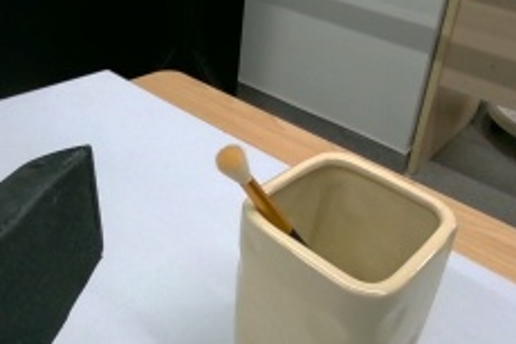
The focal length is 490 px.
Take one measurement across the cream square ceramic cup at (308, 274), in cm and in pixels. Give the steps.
True size ≈ 9.2 cm
Opposite edges: (240, 252), (427, 314)
Size in pixels = √((427 − 240)² + (314 − 252)²) = 197 px
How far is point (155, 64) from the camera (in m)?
1.666
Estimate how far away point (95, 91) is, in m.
0.550
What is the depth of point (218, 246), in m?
0.349
